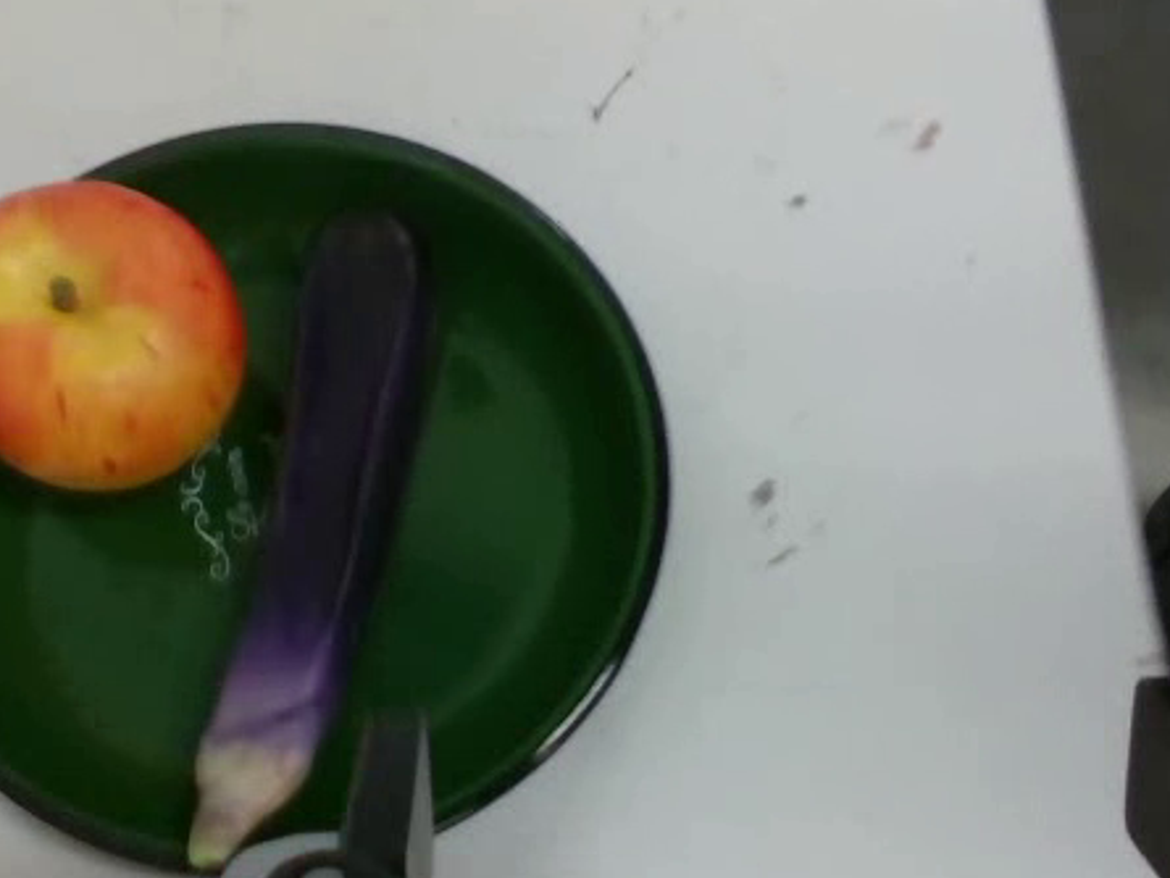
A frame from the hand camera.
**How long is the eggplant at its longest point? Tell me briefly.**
In real life, the eggplant is about 7.1 inches long.

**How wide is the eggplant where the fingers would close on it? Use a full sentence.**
Side to side, the width of the eggplant is about 1.3 inches.

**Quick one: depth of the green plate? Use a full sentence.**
The distance from the camera to the green plate is 18.1 inches.

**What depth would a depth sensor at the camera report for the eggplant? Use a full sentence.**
The picture puts the eggplant at a depth of 16.7 inches.

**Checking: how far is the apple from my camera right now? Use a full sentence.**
From where the picture was taken, the apple is about 16.2 inches away.

